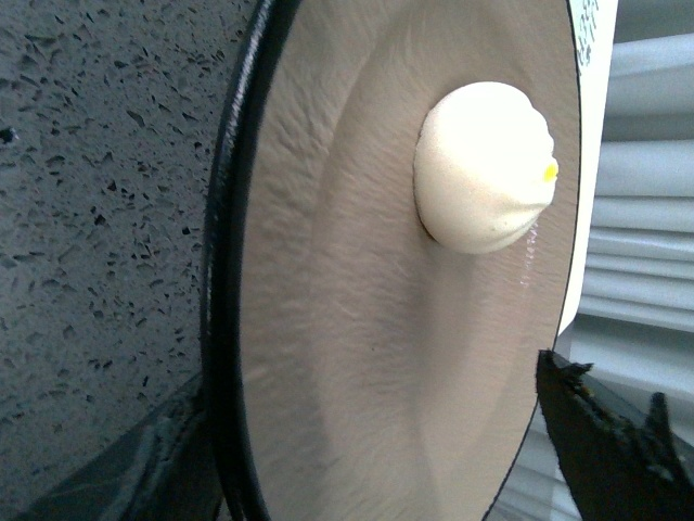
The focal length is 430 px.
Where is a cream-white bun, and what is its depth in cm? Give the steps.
Pixel: (485, 165)
Edge pixels: (486, 83), (486, 252)
Size in the image = 252 − 83 = 169 px
Physical size ≈ 5.3 cm
Depth = focal length × physical size ÷ size in the image = 430 × 5.3 ÷ 169 = 13.5 cm
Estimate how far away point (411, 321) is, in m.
0.156
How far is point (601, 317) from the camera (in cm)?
54.9
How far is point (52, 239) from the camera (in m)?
0.084
